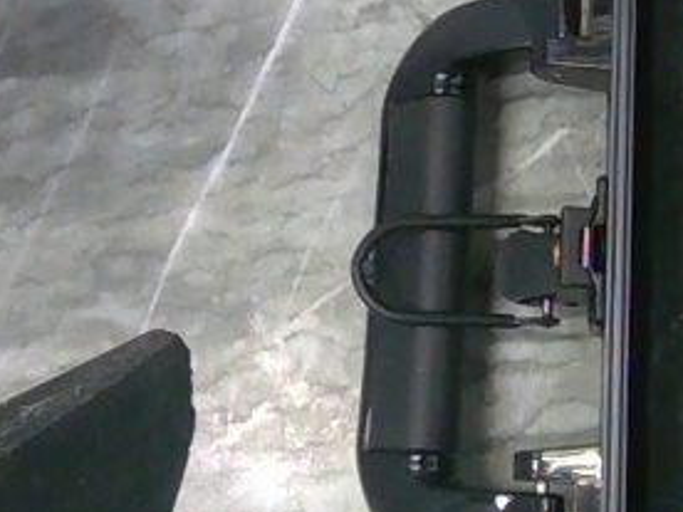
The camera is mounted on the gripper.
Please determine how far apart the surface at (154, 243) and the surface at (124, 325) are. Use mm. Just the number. 23
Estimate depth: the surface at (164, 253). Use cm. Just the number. 30.1
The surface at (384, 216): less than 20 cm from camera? no
